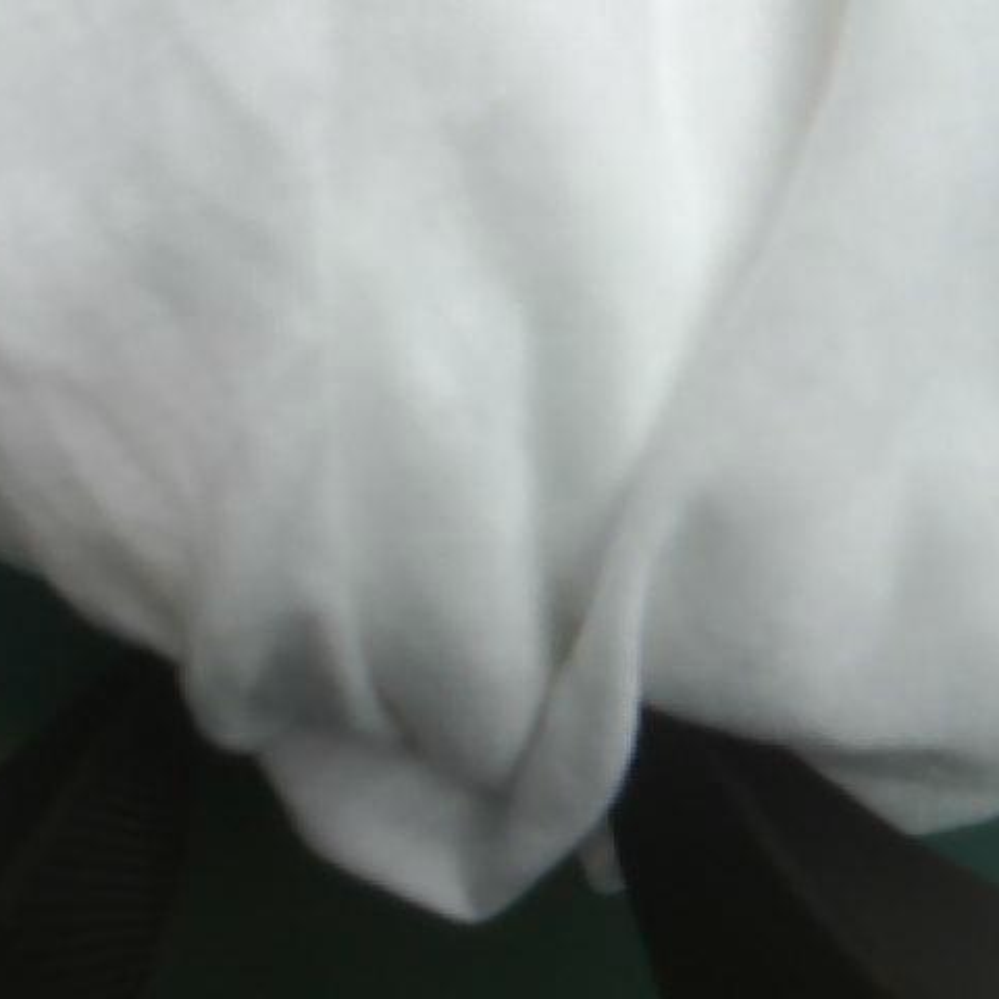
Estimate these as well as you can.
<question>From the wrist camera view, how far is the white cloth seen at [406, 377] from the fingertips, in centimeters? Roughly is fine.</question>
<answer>5 centimeters</answer>
